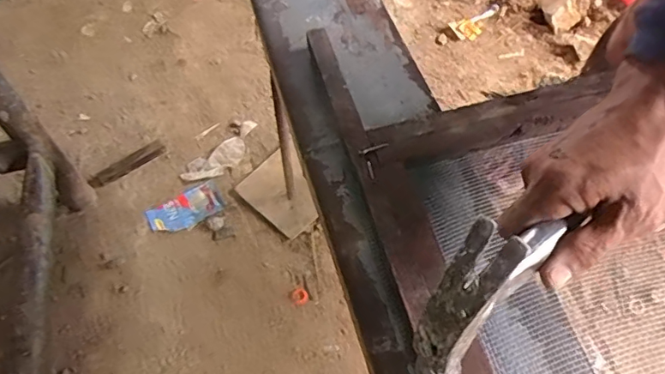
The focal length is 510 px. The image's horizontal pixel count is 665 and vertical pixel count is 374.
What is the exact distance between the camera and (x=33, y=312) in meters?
0.637

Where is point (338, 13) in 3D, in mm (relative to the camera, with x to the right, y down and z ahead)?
(7, -204, 598)

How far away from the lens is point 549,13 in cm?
112.4

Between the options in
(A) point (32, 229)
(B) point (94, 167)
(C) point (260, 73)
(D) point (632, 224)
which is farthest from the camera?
(C) point (260, 73)

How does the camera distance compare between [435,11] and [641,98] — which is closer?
[641,98]

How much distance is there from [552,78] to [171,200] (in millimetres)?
786

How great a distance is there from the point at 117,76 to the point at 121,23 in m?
0.179

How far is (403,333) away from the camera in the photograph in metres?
0.394

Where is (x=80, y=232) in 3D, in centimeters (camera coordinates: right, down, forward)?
(-45.1, 8.1, 91.5)

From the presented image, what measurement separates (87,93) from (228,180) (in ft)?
1.402

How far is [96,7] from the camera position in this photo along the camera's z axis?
1297 millimetres

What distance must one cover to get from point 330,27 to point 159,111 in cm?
61.4

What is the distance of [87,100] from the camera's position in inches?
44.16

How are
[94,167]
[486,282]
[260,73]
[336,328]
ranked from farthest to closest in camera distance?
[260,73]
[94,167]
[336,328]
[486,282]

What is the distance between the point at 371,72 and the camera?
1.807 feet

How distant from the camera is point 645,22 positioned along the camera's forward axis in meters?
0.333

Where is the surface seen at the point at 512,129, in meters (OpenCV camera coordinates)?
(0.165, -0.052, 0.468)

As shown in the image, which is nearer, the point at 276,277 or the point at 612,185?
the point at 612,185

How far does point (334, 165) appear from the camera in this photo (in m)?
0.482

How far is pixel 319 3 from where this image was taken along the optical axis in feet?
1.987

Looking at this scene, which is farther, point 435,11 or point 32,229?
point 435,11

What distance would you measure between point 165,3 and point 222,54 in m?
0.267

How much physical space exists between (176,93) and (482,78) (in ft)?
2.147
